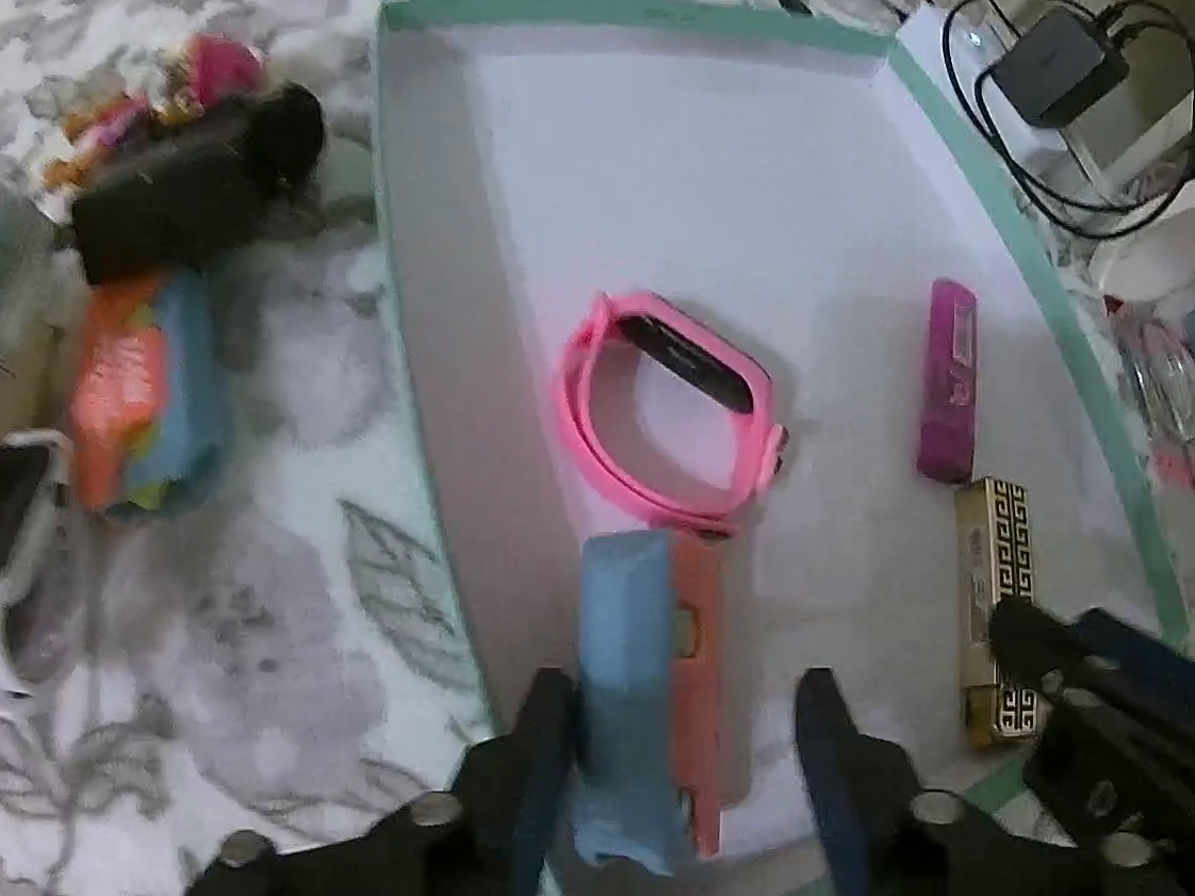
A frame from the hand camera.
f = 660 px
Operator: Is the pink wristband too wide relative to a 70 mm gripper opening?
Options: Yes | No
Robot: No
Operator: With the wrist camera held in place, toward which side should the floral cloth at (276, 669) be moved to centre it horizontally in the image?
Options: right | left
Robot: right
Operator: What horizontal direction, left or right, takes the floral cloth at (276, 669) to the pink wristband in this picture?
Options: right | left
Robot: right
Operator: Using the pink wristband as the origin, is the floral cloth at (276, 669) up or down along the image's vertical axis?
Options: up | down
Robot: down
